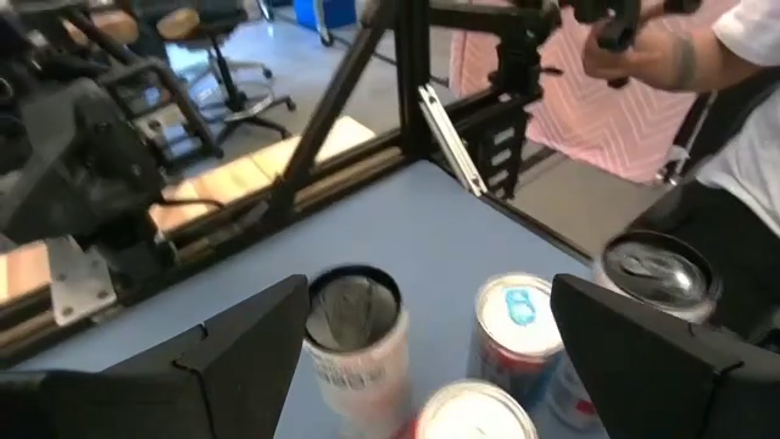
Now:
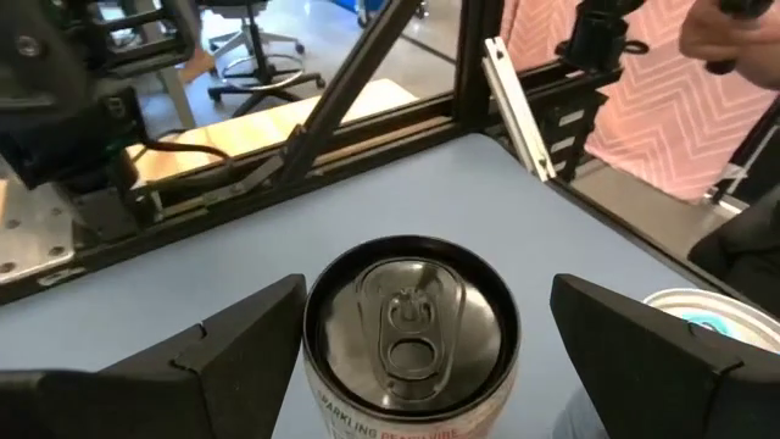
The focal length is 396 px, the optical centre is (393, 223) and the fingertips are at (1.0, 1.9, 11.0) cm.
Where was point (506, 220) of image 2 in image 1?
[448, 232]
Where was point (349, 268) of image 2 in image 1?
[318, 286]
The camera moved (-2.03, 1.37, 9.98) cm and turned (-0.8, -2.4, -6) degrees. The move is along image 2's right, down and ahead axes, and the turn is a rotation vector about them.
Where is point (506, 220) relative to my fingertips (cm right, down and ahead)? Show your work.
Same point in image 1: (448, 232)
Lens distortion: small
With the camera's turn undone = (448, 232) rotated by (0.8, 2.4, 6) degrees = (464, 233)
Parallax in x = 464 - 506 = -42 px
Pixels from centre = 464 - 393 = 71 px
Depth = (focal length * move right - pixels from centre * move ahead) / parallax = (396 * (-2.03) - 71 * 9.98) / (-42) = (-803.88 - 708.58) / (-42) = -1512.46 / (-42) = 36.0 cm
Right of the camera = (x - centre x) * depth / focal length = (506 - 393) * 36.0 / 396 = 10.3 cm
Down from the camera = (y - centre y) * depth / focal length = (220 - 223) * 36.0 / 396 = -0.3 cm
From the fingertips = (right, down, depth) - fingertips = (10.3, -0.3, 36.0) - (1.0, 1.9, 11.0) = (9.3, -2.2, 25.0) cm
Is that point where the fingertips would close? no
